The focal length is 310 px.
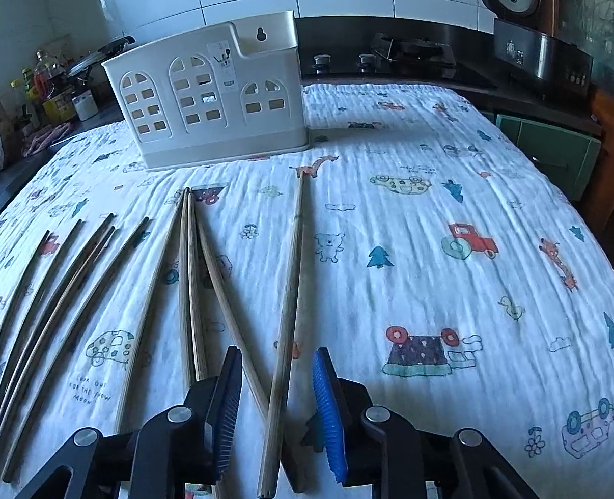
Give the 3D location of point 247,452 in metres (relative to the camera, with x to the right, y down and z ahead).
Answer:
(-0.025, 0.089, 0.115)

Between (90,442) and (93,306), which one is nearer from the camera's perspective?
(90,442)

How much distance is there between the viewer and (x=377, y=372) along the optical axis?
141 mm

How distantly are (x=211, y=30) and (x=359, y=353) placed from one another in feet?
0.899

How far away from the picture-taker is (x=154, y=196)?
0.896 feet

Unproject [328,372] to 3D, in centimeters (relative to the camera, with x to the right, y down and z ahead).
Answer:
(0.7, 4.0, 9.7)

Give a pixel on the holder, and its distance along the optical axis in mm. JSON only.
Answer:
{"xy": [209, 92], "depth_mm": 260}

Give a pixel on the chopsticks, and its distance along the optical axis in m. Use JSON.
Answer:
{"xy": [194, 299], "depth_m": 0.171}

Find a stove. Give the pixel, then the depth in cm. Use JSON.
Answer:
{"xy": [416, 51], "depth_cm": 70.1}

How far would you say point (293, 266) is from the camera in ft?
0.617

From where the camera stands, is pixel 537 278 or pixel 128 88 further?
pixel 128 88

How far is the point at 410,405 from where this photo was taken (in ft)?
0.416

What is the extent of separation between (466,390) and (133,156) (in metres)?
0.439

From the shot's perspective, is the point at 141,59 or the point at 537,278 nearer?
the point at 537,278

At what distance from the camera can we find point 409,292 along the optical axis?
173 mm

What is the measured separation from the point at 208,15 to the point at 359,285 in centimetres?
115.1

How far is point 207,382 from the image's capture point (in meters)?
0.088

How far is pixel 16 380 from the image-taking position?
5.25 inches

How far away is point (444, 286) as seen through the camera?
174mm

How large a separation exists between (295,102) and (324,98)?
18.7 cm
